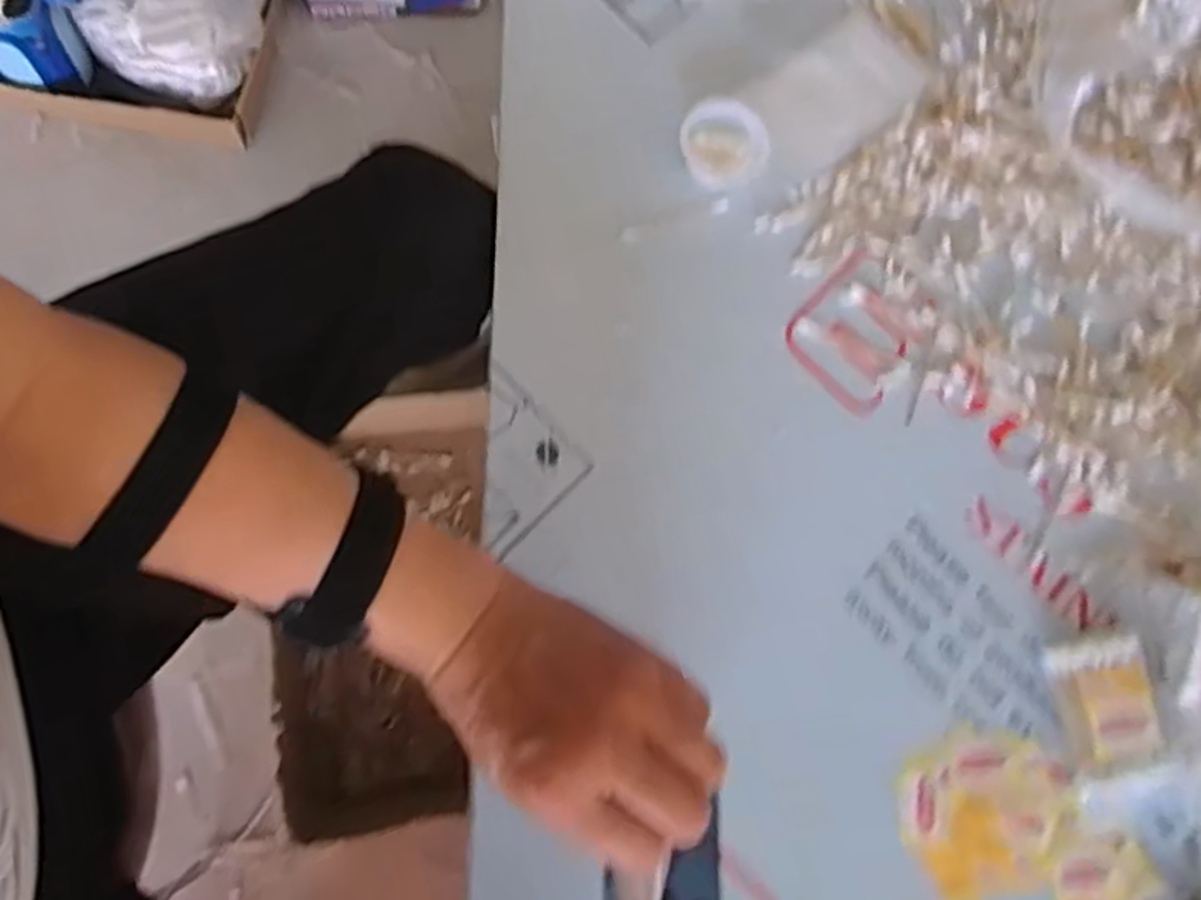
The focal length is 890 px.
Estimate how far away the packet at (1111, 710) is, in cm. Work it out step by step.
Edge pixels: (1088, 636), (1123, 768)
Real size ≈ 7.3 cm
Size in pixels = √((1123 − 1088)² + (768 − 636)²) = 137 px
Distance from the camera = focal length × real size / size in pixels = 890 × 7.3 / 137 = 47.4 cm
